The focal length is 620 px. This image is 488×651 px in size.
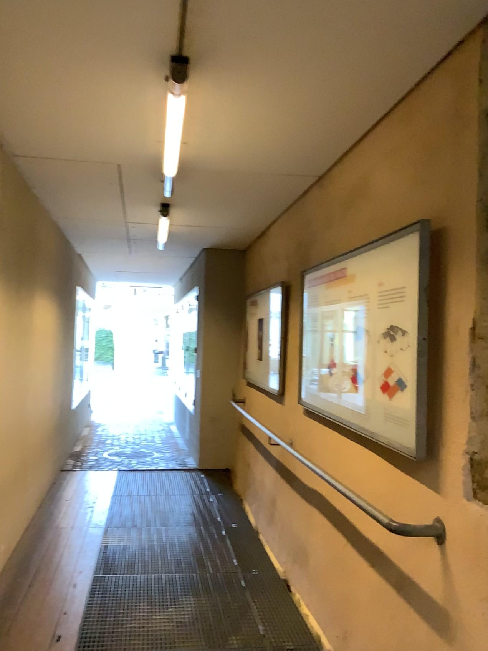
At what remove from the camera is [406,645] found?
238cm

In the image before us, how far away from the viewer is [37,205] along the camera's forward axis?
461 centimetres

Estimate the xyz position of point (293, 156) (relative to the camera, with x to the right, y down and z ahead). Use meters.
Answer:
(0.28, -0.96, 3.50)

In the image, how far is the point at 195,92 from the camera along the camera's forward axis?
2.62 m

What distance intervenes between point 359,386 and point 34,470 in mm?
3068

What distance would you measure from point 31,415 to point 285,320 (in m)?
2.06

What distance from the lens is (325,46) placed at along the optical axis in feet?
7.10

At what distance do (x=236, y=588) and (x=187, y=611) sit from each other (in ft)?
1.44

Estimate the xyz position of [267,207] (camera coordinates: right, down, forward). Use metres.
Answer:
(0.19, -0.94, 4.91)

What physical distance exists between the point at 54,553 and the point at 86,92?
3051 mm

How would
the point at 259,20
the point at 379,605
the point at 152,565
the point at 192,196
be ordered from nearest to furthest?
1. the point at 259,20
2. the point at 379,605
3. the point at 152,565
4. the point at 192,196

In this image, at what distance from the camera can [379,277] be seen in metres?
2.71

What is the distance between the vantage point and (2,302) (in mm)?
3652

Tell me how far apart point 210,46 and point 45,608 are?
2992 mm

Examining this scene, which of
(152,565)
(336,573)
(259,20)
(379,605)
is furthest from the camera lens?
(152,565)

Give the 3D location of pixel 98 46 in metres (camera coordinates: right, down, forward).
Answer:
(-0.53, -1.02, 2.22)

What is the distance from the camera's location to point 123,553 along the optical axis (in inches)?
169

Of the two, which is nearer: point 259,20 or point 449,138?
point 259,20

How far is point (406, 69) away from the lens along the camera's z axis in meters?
2.37

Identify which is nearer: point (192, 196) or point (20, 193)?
point (20, 193)

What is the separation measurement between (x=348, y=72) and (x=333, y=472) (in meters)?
2.00

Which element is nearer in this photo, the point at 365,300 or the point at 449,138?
the point at 449,138

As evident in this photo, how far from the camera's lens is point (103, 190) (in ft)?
14.0
